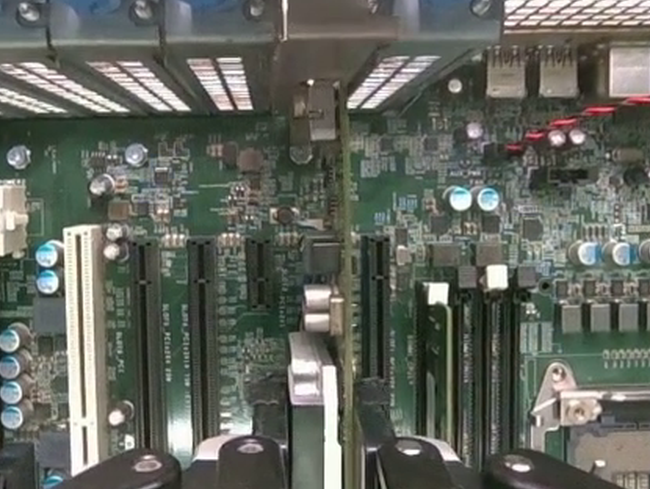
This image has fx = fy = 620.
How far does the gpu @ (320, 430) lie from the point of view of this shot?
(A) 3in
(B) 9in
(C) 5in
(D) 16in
C
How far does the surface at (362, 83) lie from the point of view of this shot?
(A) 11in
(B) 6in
B
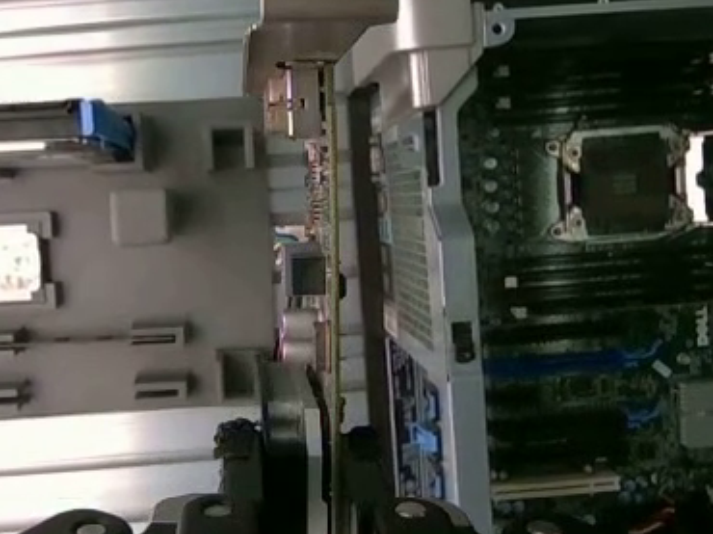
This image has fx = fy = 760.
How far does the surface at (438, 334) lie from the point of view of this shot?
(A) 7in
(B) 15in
B
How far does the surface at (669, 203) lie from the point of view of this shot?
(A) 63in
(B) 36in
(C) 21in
C
